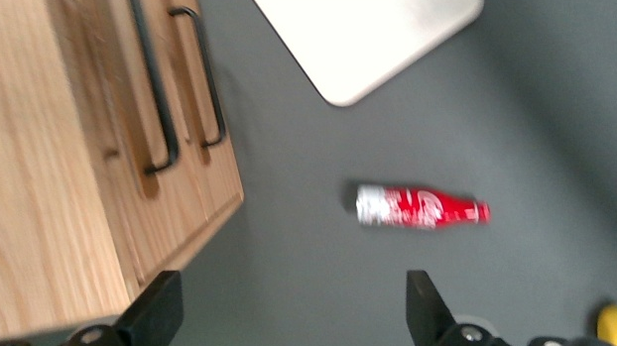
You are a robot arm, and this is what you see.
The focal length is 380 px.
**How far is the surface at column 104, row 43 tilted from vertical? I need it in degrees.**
1

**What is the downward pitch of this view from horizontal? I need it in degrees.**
79

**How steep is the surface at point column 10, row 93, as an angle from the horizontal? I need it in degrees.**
1

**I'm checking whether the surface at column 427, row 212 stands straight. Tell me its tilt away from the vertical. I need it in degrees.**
70

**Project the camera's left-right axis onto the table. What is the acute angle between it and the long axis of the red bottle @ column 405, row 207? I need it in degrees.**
2

